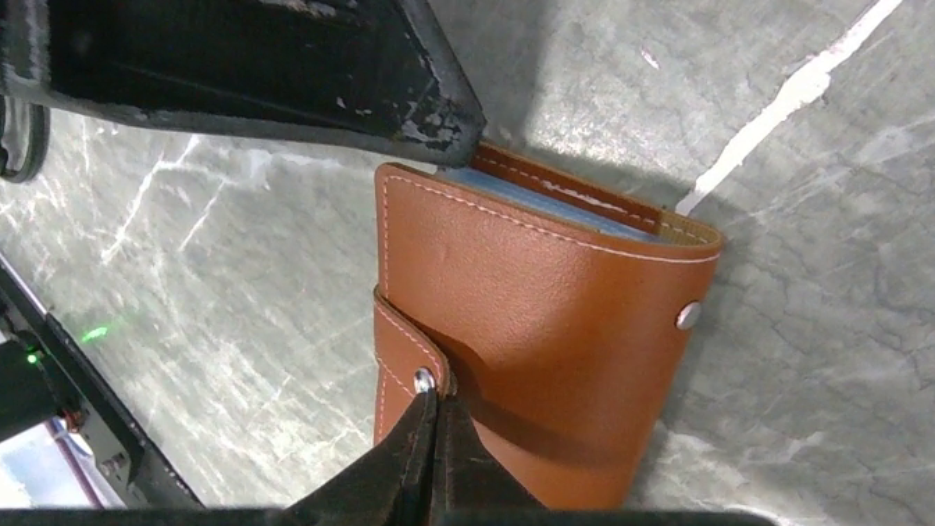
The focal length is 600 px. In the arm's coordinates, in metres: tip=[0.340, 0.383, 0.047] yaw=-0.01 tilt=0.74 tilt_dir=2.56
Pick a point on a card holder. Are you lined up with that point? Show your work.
Card holder: pixel (548, 276)
Spot straight below the gripper: (509, 355)
Offset right in the picture ≈ 0.026 m
Offset up in the picture ≈ 0.040 m
Picture right, in the arm's axes = (cos(yaw), sin(yaw)) = (cos(-0.01), sin(-0.01)) = (1.000, -0.010)
Picture up, in the arm's axes = (-sin(yaw), cos(yaw)) = (0.010, 1.000)
Move = offset right × picture right + offset up × picture up = 0.026 × (1.000, -0.010) + 0.040 × (0.010, 1.000) = (0.026, 0.040) m
Target = tip + move = (0.340, 0.383) + (0.026, 0.040) = (0.366, 0.423) m
Distance to move = √(0.026² + 0.040²) = 0.048 m
Lined up (within 0.02 m)? 0.048 ≥ 0.02, so no
